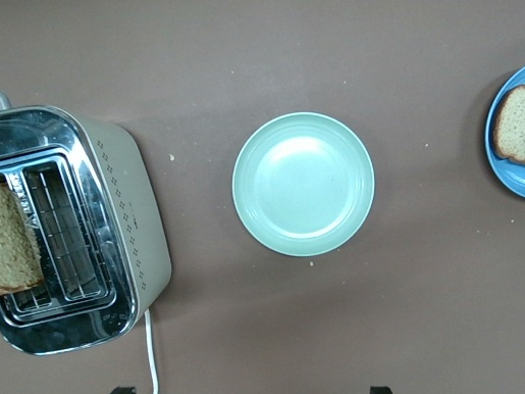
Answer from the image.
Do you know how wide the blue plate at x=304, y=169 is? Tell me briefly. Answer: My estimate is 19.7cm.
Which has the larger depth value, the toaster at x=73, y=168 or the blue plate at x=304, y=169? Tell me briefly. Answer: The more distant is the blue plate.
